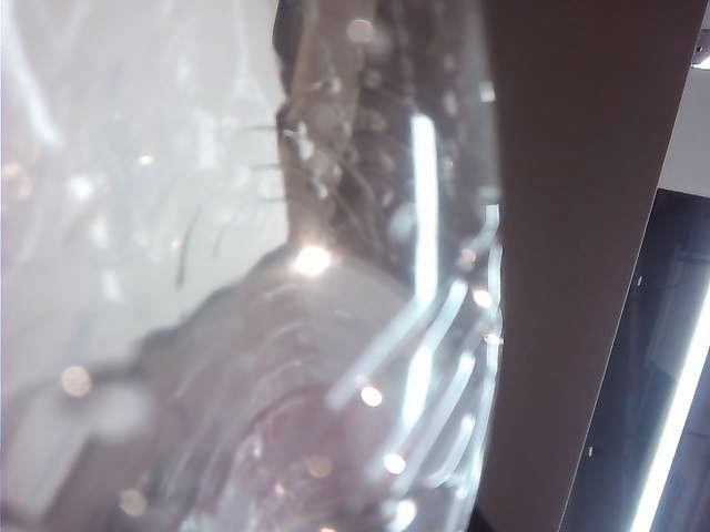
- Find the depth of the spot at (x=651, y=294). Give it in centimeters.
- About 240.2 cm.
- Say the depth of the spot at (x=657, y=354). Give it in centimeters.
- The camera is 242.5 cm from the spot at (x=657, y=354).
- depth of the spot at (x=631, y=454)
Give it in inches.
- Roughly 100.4 in from the viewpoint.
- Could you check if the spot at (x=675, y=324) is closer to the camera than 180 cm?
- nope
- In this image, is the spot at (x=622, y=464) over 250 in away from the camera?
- nope
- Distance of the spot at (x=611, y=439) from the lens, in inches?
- Roughly 101.8 in.
